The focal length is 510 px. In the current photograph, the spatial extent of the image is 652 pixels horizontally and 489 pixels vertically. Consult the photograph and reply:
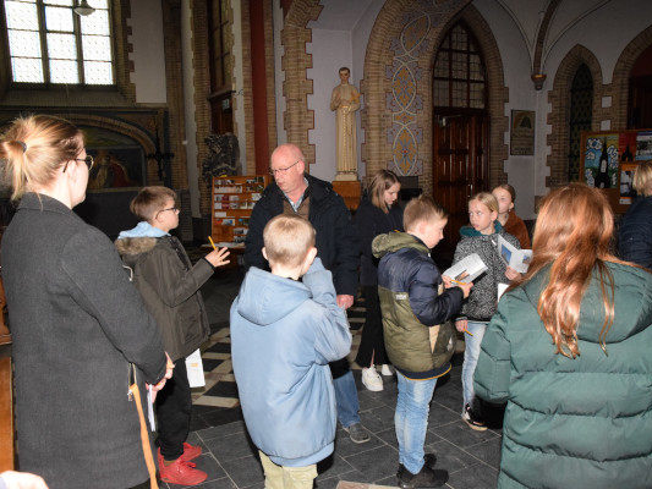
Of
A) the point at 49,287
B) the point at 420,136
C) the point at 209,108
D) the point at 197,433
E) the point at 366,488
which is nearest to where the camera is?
the point at 49,287

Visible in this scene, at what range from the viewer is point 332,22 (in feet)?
27.6

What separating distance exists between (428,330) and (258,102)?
8.09 meters

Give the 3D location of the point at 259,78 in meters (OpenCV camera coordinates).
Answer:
(-1.22, -3.07, 9.48)

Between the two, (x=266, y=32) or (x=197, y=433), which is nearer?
(x=197, y=433)

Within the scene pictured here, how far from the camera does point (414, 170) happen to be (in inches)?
350

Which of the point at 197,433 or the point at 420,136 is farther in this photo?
the point at 420,136

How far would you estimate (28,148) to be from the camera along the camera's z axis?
1.42 m

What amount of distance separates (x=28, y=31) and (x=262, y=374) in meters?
14.4

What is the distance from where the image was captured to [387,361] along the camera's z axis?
3.97m

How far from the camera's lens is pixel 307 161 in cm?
856

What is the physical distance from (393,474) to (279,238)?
65.1 inches

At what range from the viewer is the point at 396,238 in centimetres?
241

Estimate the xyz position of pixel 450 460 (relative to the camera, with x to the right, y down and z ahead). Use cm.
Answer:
(70, 120, 285)

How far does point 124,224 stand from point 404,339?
12876 mm

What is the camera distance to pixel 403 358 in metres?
2.40

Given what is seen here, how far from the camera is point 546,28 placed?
32.5 ft

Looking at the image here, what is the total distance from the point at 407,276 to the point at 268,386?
84 centimetres

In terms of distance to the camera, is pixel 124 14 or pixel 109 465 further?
pixel 124 14

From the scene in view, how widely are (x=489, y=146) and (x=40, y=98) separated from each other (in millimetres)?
10819

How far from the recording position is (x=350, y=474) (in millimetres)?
2759

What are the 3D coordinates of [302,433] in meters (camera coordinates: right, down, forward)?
(-0.08, 0.67, 1.82)

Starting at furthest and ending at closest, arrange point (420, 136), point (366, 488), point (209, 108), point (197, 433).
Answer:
point (209, 108) → point (420, 136) → point (197, 433) → point (366, 488)
